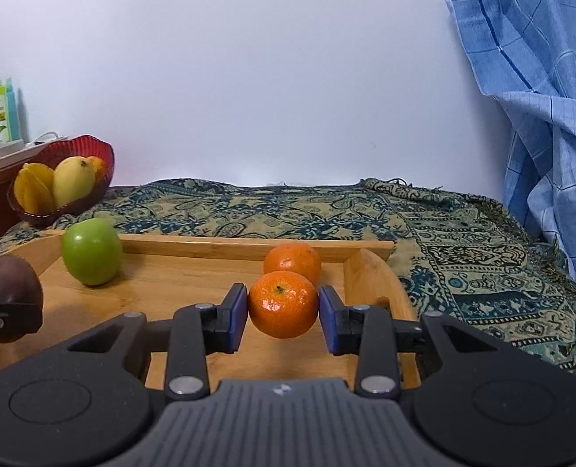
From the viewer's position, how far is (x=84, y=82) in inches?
23.76

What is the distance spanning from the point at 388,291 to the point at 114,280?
0.227 metres

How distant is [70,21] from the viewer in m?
0.538

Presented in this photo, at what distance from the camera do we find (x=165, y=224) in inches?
15.74

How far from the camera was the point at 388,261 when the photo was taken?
0.299 meters

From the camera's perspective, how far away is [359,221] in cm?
39.3

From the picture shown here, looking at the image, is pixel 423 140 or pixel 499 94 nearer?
pixel 499 94

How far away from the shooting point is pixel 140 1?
1.701 ft

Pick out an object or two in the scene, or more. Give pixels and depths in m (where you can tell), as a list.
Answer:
- apple [91,251]: 0.240 m
- mandarin [292,261]: 0.235 m
- blue cloth [560,85]

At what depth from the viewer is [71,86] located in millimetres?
609

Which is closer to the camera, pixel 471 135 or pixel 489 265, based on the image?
pixel 489 265

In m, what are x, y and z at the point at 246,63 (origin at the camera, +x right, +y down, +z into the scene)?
(-0.078, -0.323, 0.565)

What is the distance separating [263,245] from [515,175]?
0.530 metres

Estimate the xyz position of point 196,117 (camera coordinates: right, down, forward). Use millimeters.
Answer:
(-185, -233, 619)

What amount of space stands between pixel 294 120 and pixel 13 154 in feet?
1.914

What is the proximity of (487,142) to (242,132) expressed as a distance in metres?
0.506

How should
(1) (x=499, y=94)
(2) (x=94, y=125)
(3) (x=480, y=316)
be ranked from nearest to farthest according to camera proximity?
(3) (x=480, y=316)
(1) (x=499, y=94)
(2) (x=94, y=125)

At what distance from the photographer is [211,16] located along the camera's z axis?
52.9 centimetres
